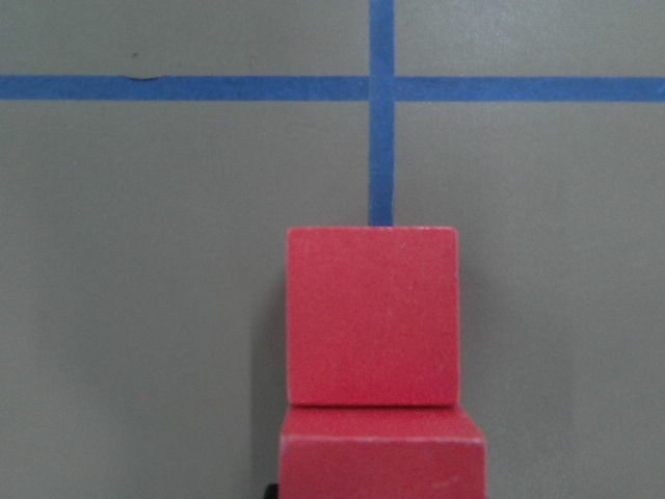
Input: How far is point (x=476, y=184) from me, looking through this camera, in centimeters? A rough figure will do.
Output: It's 19 centimeters away.
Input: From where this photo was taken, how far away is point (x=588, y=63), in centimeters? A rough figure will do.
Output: About 19 centimeters from the camera.
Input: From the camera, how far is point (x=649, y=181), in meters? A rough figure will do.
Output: Looks like 0.19 meters.
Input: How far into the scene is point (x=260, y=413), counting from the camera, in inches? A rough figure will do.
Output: Roughly 7 inches from the viewpoint.
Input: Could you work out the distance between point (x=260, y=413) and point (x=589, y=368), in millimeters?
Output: The distance is about 129 millimeters.
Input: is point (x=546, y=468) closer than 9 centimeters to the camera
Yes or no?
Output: No.
